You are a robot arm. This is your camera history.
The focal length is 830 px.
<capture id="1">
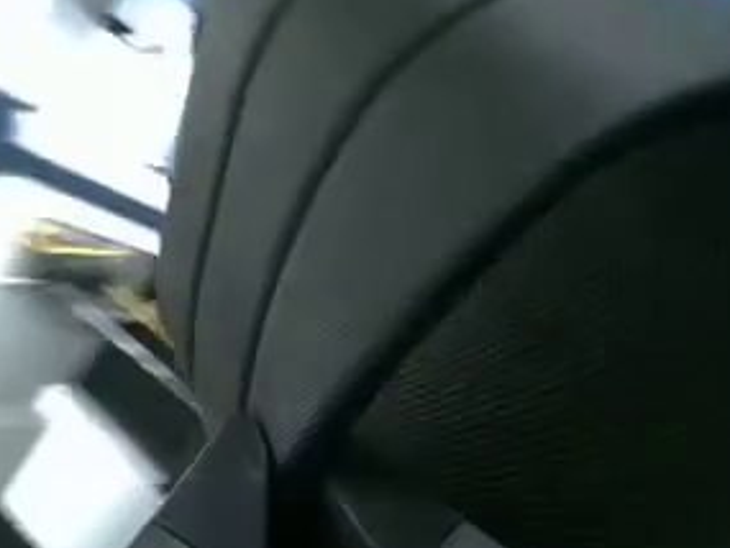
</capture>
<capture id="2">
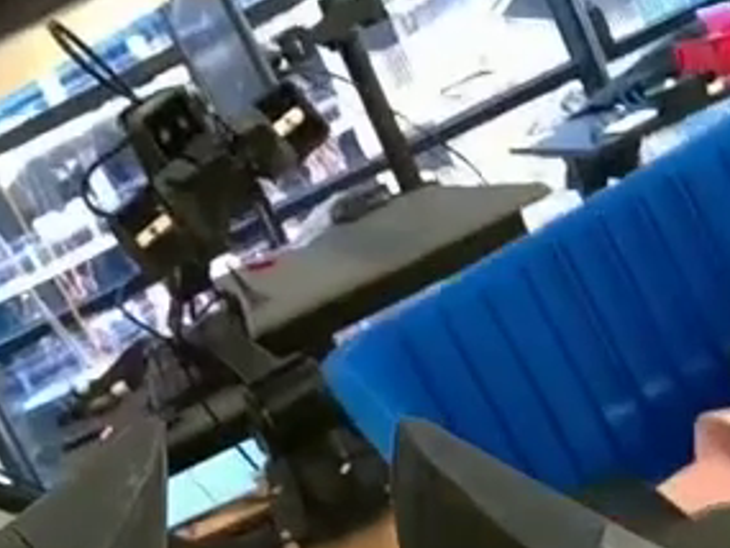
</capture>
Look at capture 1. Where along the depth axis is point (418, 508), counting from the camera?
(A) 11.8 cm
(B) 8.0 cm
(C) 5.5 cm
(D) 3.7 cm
B
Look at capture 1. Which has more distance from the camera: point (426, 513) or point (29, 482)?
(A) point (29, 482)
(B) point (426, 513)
A
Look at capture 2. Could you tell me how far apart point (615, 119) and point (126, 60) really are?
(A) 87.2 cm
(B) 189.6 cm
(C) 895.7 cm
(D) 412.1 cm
B
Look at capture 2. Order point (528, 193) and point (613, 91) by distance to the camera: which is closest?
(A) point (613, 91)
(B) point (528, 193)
B
